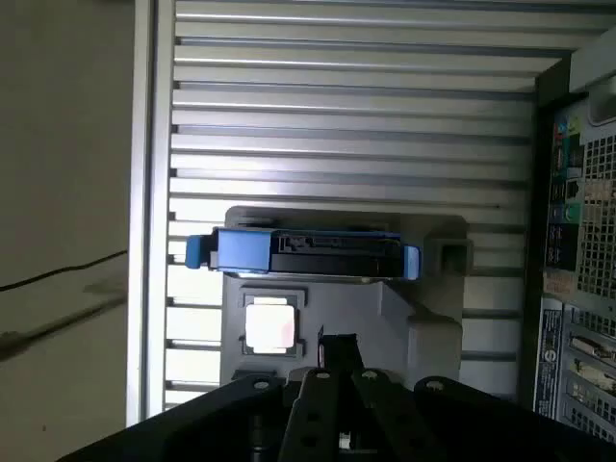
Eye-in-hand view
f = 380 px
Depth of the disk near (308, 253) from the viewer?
19.1 centimetres
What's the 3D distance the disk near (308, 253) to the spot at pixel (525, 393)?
27.0 centimetres
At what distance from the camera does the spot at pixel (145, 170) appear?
34.4 centimetres
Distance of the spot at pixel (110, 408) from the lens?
116.5 centimetres
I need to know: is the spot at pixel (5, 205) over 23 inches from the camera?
Yes
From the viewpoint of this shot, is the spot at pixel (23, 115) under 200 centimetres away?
Yes
